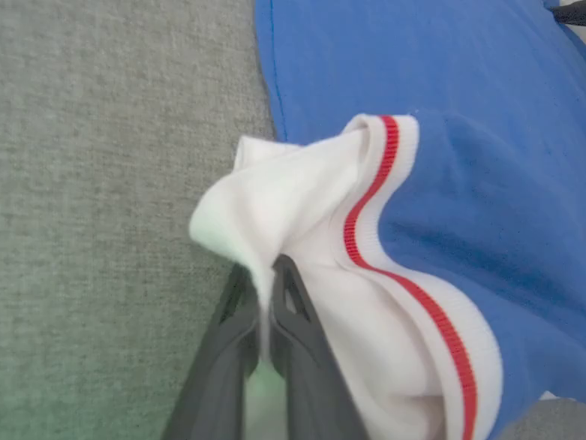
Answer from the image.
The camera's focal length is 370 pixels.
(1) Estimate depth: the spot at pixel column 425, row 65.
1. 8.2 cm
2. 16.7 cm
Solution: 2
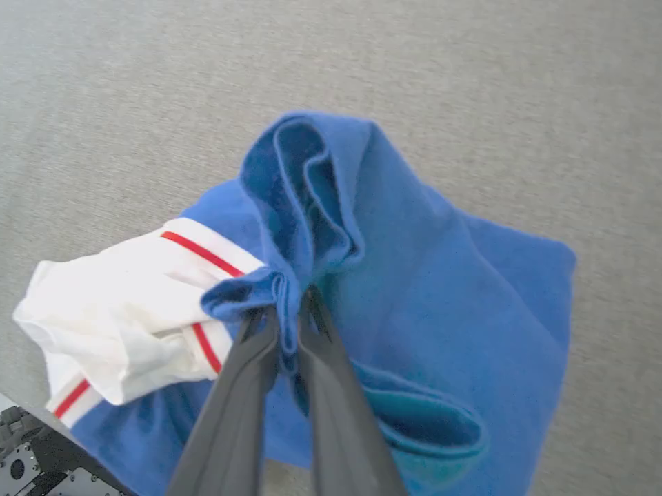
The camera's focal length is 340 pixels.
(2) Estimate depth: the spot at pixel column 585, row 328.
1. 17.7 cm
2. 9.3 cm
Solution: 1
